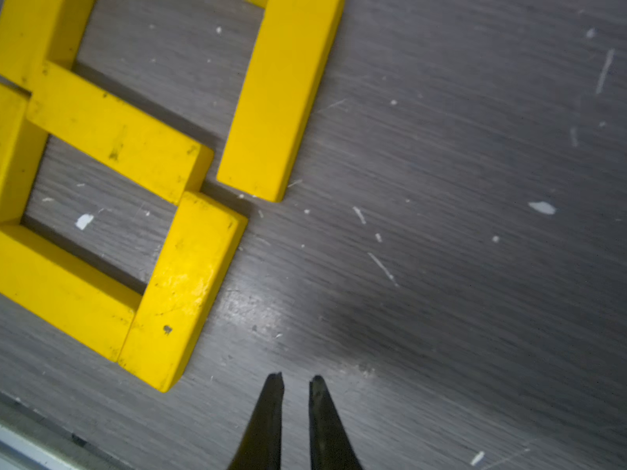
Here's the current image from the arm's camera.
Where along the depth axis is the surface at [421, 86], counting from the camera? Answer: 0.117 m.
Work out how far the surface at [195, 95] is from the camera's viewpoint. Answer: 0.130 m.
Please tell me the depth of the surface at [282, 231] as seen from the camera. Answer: 0.129 m.
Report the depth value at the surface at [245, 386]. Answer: 0.137 m.
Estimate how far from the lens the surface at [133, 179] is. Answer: 0.123 m.
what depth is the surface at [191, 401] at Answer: 0.142 m.
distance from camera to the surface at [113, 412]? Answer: 0.149 m.
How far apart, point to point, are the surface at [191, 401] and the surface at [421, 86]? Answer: 0.187 m.
